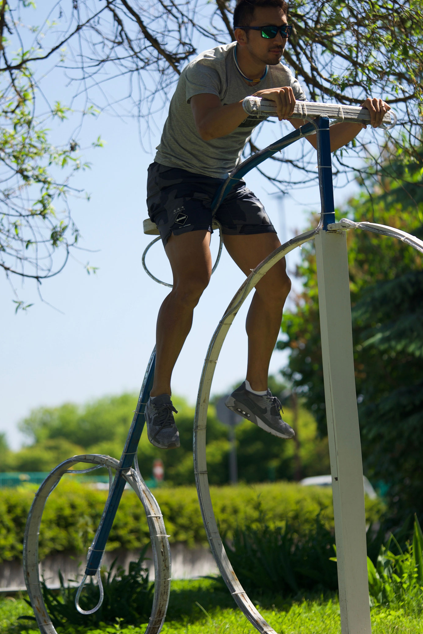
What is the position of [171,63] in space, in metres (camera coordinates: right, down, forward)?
(-0.28, -1.75, 5.61)

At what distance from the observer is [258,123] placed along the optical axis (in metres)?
3.51

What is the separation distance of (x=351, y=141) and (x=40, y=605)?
8.64 feet

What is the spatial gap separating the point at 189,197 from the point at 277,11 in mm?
842

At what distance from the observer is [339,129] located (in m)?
3.43

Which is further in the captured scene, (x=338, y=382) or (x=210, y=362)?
(x=210, y=362)

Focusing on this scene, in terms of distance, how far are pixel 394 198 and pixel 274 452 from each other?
107ft

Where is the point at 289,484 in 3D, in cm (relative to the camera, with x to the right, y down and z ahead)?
(149, 320, 1595)

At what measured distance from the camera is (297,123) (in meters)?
3.59

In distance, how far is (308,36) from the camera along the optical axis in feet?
15.2

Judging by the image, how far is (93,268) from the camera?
5997 mm

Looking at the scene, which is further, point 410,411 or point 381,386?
point 381,386

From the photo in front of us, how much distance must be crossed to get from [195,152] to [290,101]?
2.47ft

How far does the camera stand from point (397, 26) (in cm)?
420

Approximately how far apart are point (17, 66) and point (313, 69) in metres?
2.16

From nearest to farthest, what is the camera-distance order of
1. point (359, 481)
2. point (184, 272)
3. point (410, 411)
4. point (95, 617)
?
point (359, 481) < point (184, 272) < point (95, 617) < point (410, 411)

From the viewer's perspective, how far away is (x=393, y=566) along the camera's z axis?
538cm

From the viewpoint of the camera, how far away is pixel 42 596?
4170mm

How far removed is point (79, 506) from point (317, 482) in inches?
928

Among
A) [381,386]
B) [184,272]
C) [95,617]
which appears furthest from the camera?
[381,386]

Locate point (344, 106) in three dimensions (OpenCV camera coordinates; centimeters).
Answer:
(51, -82, 314)

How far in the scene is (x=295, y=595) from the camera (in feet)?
18.8

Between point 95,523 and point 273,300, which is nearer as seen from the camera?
point 273,300
